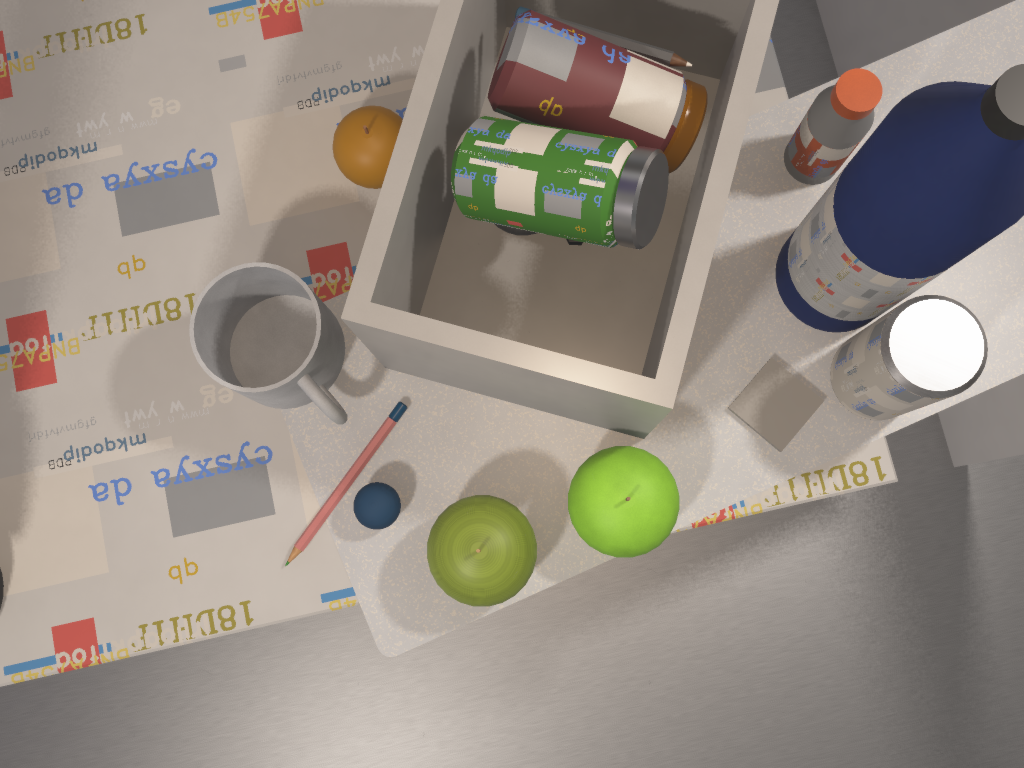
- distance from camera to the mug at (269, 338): 76.6 cm
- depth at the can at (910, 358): 63.1 cm
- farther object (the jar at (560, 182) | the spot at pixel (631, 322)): the spot at pixel (631, 322)
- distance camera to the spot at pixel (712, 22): 71.2 cm
